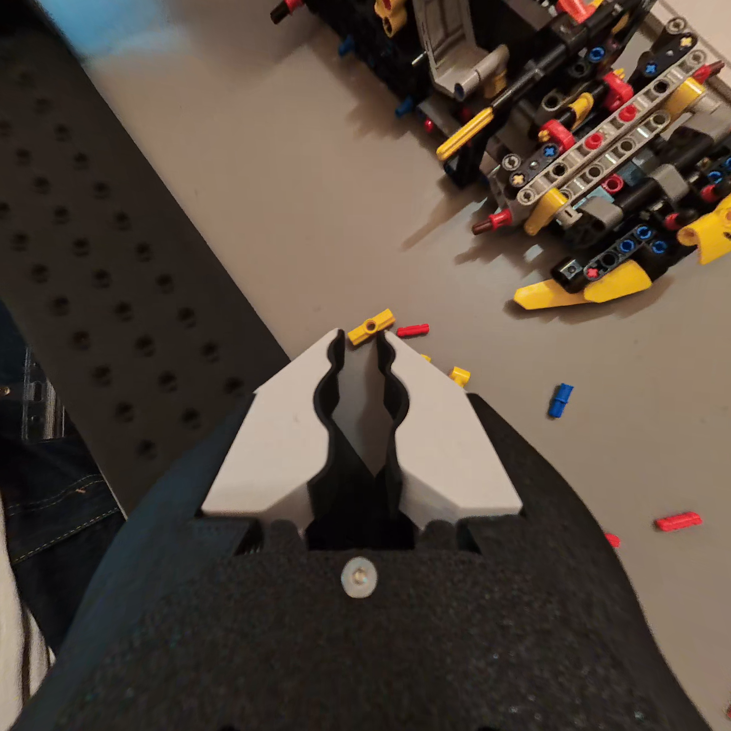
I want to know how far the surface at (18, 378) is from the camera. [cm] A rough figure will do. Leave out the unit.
25
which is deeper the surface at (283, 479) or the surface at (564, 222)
surface at (564, 222)
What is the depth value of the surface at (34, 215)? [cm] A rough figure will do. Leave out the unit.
16
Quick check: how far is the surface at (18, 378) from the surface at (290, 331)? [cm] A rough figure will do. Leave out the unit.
26
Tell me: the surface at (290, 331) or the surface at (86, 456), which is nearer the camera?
surface at (290, 331)
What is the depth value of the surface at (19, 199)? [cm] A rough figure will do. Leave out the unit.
16
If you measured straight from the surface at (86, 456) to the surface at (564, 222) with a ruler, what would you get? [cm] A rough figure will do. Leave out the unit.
36
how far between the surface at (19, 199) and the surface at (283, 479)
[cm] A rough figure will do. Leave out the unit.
22
